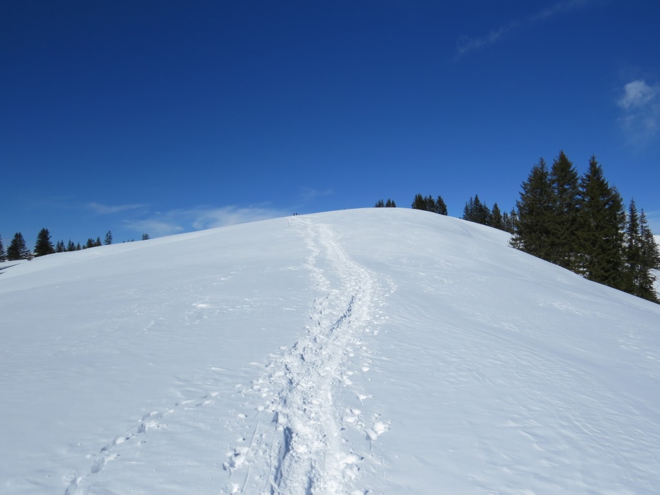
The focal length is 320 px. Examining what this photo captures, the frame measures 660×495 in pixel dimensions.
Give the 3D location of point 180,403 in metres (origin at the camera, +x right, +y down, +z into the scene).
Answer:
(-2.14, 2.23, 4.56)

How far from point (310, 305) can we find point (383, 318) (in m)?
2.25

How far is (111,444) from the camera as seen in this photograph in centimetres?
368

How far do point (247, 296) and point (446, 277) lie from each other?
9.08 meters

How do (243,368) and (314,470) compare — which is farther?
(243,368)

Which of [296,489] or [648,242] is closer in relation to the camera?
[296,489]

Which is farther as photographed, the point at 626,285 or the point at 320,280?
the point at 626,285

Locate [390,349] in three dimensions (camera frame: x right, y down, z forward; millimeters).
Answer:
(1320, 2223, 7000)

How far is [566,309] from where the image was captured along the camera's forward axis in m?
12.0

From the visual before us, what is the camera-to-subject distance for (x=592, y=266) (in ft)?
91.6

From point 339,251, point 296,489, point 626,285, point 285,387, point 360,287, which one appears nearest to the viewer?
point 296,489

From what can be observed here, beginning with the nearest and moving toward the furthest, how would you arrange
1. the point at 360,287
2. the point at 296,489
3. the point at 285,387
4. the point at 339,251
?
the point at 296,489 < the point at 285,387 < the point at 360,287 < the point at 339,251

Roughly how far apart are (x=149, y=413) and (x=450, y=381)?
15.7 feet

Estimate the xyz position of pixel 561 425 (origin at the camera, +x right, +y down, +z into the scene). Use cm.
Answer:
(331, 255, 457)

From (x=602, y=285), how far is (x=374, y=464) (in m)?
22.8

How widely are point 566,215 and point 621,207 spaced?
403 cm

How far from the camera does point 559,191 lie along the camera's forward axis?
33062mm

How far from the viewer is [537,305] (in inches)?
476

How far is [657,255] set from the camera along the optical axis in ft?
194

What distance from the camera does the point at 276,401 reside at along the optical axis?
15.8 feet

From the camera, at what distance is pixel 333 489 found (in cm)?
334

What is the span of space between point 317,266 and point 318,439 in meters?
11.3

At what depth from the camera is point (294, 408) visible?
471cm
